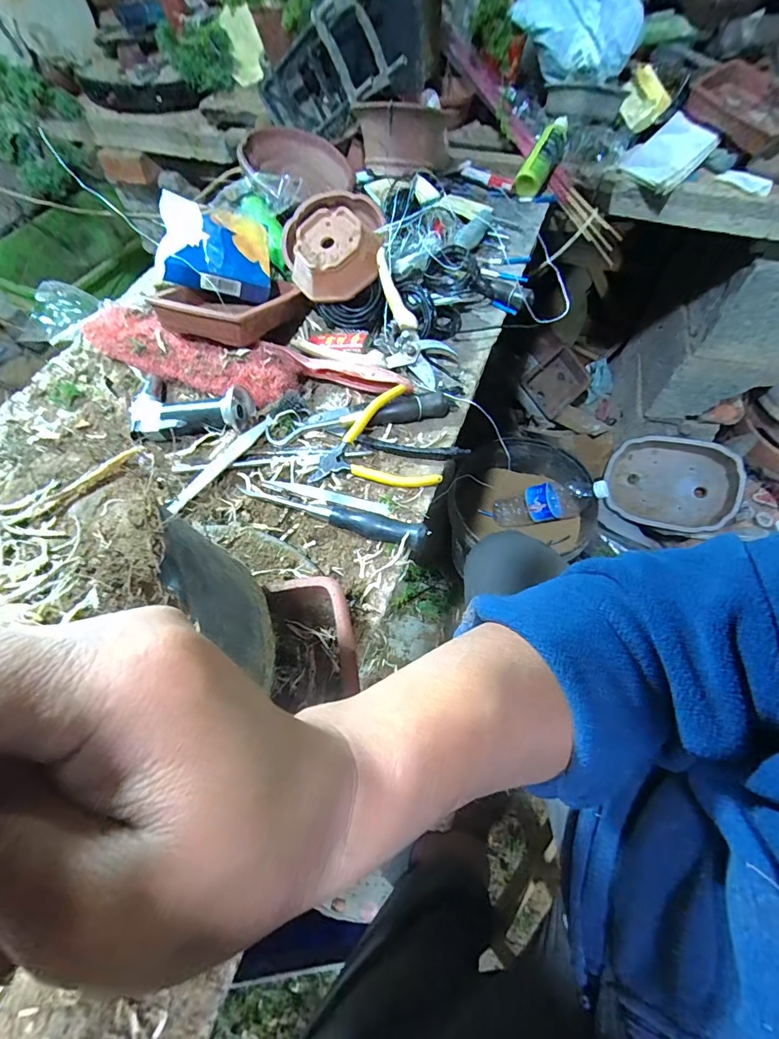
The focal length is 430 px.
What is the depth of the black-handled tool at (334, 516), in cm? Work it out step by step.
Edge pixels: (240, 476), (425, 540)
Actual size parallel to the image plane ≈ 17.0 cm
Size in pixels = √((425 − 240)² + (540 − 476)²) = 196 px
Depth = focal length × actual size / size in pixels = 430 × 17.0 / 196 = 37.3 cm
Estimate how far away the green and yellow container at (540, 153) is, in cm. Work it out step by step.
Edge pixels: (567, 119), (520, 199)
Actual size parallel to the image plane ≈ 13.5 cm
Size in pixels = √((567 − 520)² + (199 − 119)²) = 93 px
Depth = focal length × actual size / size in pixels = 430 × 13.5 / 93 = 62.4 cm
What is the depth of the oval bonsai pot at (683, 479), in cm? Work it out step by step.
Edge pixels: (602, 478), (746, 478)
Actual size parallel to the image plane ≈ 31.7 cm
Size in pixels = 746 − 602 = 144 px
Depth = focal length × actual size / size in pixels = 430 × 31.7 / 144 = 94.7 cm
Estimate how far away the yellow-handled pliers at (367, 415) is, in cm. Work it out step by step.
Edge pixels: (308, 478), (441, 478)
Actual size parallel to the image plane ≈ 12.7 cm
Size in pixels = 441 − 308 = 133 px
Depth = focal length × actual size / size in pixels = 430 × 12.7 / 133 = 41.1 cm
